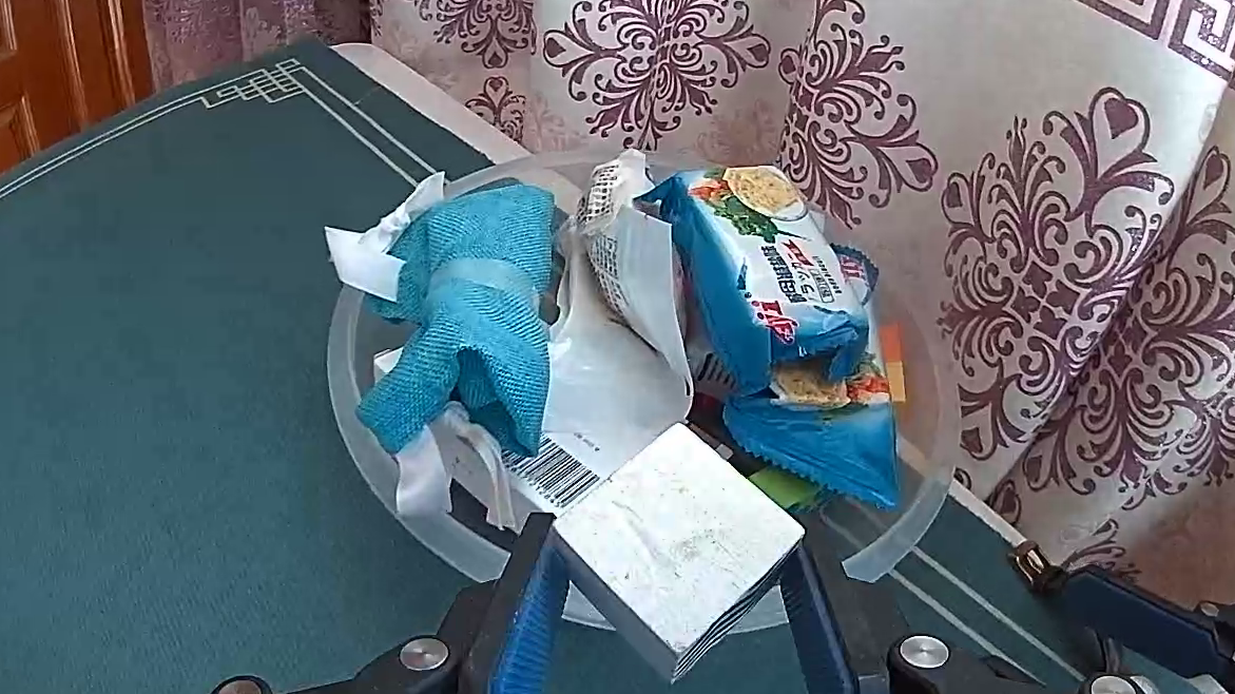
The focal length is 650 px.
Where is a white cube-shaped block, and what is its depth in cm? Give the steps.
Position in the image: (677, 543)
Endpoints: (610, 476), (743, 613)
Apparent size = √((743 − 610)² + (613 − 476)²) = 191 px
Actual size ≈ 3.1 cm
Depth = focal length × actual size ÷ apparent size = 650 × 3.1 ÷ 191 = 10.5 cm
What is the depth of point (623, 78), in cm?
31.4
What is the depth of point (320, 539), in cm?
17.7
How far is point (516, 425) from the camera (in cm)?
15.1
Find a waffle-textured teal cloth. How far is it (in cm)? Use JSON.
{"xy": [478, 253], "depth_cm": 18.3}
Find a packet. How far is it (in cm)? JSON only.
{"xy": [771, 291], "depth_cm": 17.9}
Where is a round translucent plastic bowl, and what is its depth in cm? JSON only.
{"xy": [918, 477], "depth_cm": 20.2}
